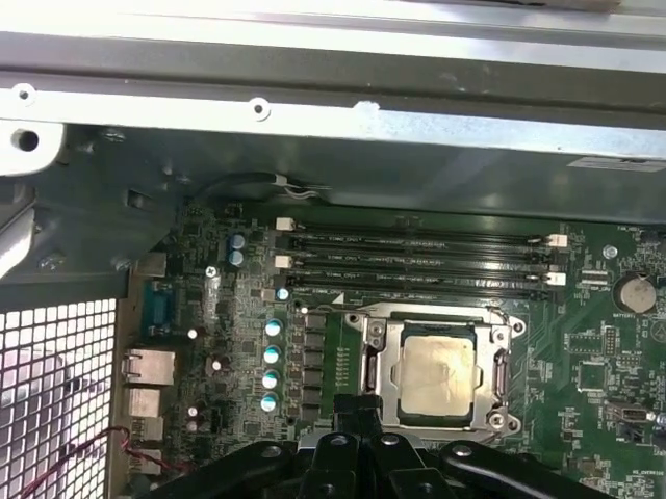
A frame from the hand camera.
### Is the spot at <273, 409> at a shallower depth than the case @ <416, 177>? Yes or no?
no

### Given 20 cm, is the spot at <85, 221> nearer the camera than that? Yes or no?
yes

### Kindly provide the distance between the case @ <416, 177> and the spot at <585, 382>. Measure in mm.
about 166 mm

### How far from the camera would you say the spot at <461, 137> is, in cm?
about 8.7 cm

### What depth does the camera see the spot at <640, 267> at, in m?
about 0.237 m

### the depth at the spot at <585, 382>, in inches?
about 9.2 in

